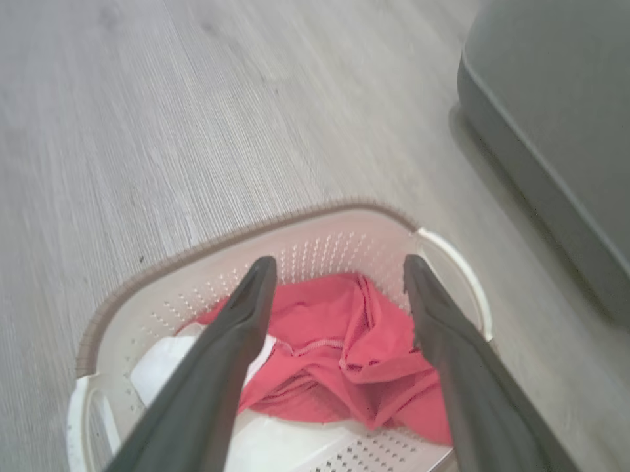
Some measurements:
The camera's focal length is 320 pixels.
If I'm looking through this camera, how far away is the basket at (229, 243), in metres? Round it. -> 0.28 m
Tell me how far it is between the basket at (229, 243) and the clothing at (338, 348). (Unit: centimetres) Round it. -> 17 cm
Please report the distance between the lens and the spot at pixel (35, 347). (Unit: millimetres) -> 373 mm
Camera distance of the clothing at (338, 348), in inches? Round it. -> 14 in
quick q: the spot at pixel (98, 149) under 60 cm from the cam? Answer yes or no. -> Yes
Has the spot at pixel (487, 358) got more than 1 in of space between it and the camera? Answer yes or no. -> Yes
